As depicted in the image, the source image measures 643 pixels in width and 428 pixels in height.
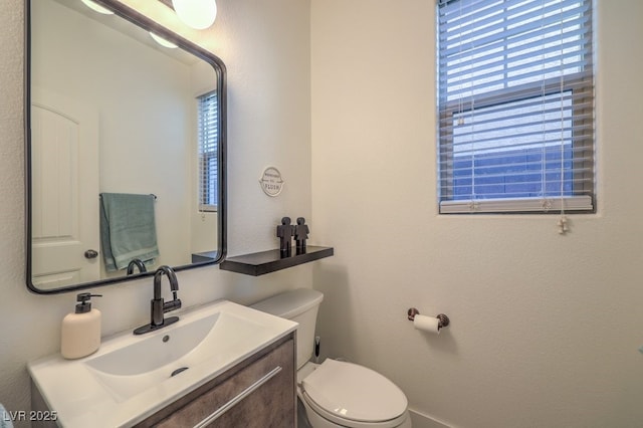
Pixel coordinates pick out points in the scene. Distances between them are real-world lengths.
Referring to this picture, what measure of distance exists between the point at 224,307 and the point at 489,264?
120cm

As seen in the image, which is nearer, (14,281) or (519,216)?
(14,281)

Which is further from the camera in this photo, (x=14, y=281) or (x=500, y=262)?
(x=500, y=262)

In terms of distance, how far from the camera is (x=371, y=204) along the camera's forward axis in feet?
5.01

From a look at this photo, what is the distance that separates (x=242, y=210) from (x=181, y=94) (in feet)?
1.84

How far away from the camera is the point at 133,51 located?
3.10ft

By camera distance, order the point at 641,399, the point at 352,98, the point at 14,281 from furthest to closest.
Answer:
the point at 352,98 > the point at 641,399 > the point at 14,281

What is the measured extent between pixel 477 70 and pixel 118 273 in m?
1.75

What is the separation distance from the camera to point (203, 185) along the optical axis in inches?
45.4

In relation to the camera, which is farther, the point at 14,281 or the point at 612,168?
the point at 612,168

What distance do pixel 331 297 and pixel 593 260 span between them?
4.14 ft

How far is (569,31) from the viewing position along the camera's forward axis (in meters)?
1.09

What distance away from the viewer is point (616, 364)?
1015 mm

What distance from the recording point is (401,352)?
1.45 meters

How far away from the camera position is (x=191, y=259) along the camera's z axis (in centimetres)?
109

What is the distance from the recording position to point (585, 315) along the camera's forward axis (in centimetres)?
105

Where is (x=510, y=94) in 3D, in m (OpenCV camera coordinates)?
(0.88, -0.55, 1.21)

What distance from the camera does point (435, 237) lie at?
1.34 m

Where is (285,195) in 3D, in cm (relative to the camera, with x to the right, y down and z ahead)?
(-21, -11, 155)

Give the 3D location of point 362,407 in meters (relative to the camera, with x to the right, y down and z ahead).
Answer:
(0.17, 0.79, 1.07)

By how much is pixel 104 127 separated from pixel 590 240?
1845 millimetres

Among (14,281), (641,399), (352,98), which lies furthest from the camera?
(352,98)

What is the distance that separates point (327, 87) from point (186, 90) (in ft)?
2.90
